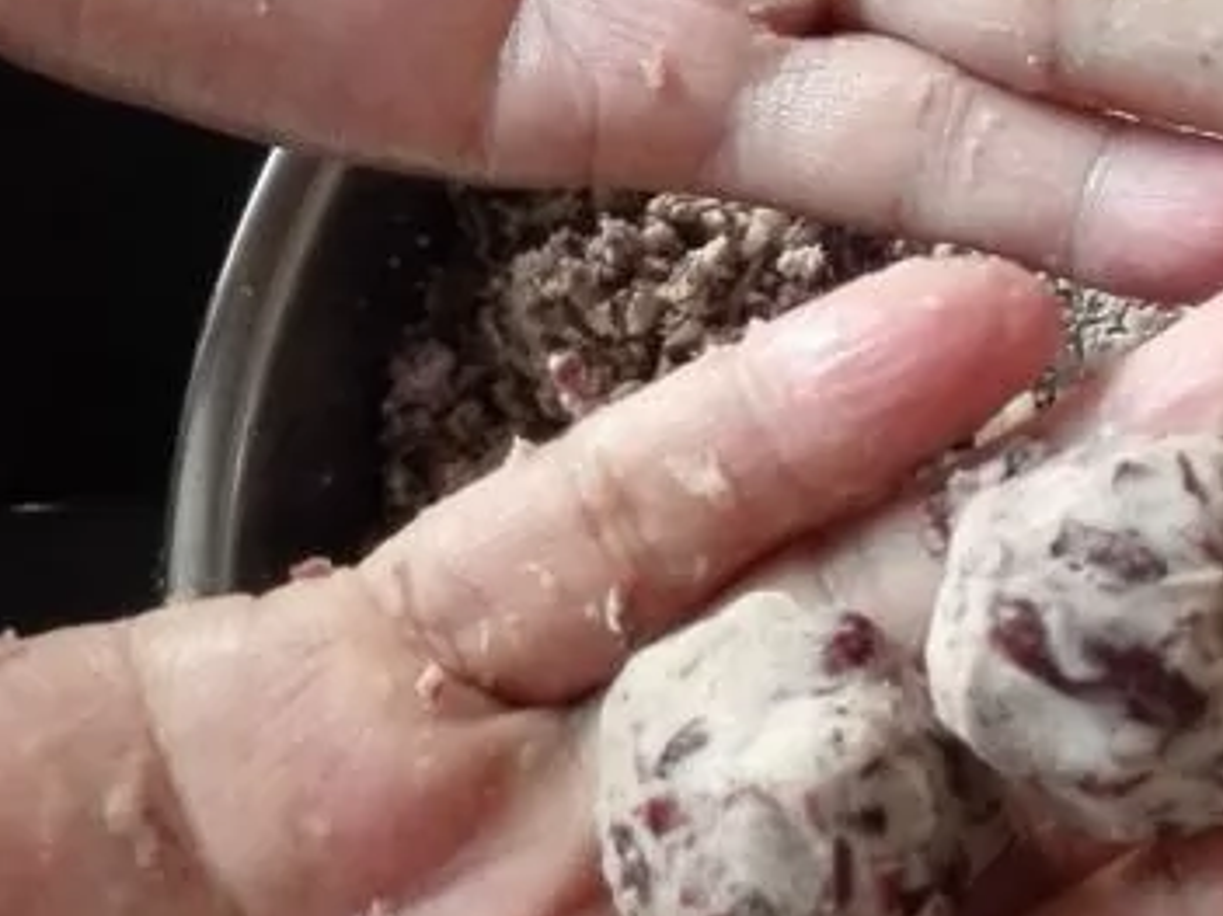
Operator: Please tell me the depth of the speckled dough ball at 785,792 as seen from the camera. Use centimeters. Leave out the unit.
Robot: 31.1
